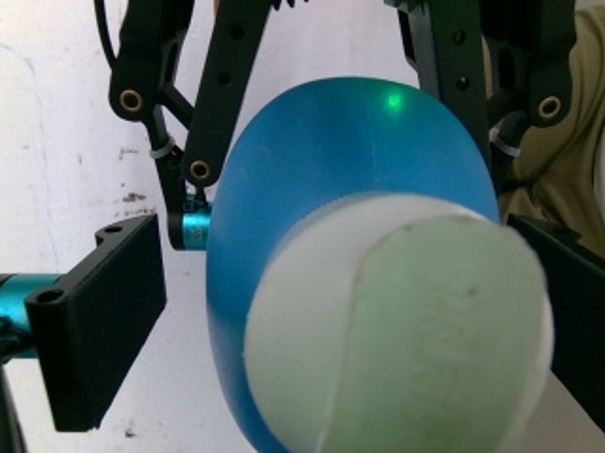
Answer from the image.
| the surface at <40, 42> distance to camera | 28.6 cm. |
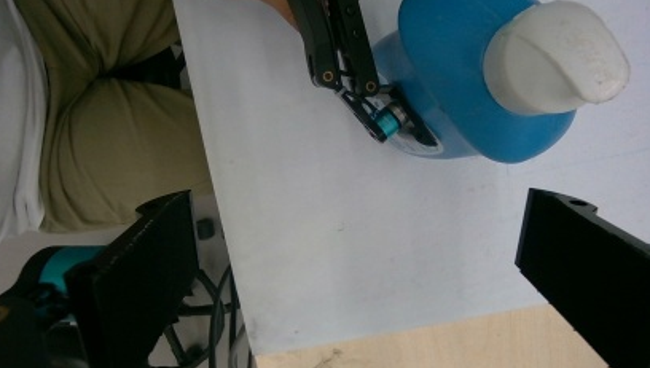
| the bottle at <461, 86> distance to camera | 13.5 cm. |
